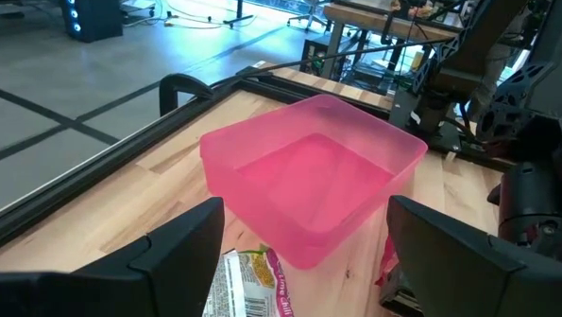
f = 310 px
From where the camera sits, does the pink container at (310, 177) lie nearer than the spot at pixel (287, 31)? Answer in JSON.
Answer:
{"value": true}
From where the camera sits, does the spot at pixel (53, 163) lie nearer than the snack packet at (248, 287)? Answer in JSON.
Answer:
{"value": false}
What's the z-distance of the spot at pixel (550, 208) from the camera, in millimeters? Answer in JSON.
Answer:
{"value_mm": 186}
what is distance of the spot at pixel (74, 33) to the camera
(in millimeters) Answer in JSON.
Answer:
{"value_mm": 2949}
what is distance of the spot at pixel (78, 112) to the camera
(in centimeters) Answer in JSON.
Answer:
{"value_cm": 199.1}
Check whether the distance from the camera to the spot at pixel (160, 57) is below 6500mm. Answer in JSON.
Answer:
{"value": true}
